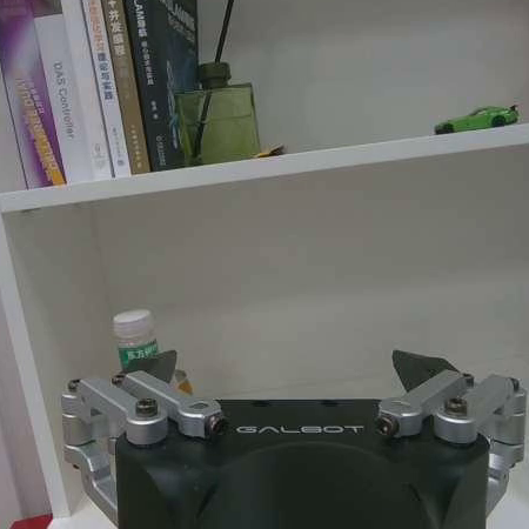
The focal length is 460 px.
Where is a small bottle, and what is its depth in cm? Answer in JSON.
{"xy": [135, 323], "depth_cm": 47.5}
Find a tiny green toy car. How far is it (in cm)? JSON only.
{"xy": [490, 116], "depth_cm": 47.2}
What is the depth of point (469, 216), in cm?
67.9
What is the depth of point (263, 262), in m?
0.69
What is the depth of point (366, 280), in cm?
69.4
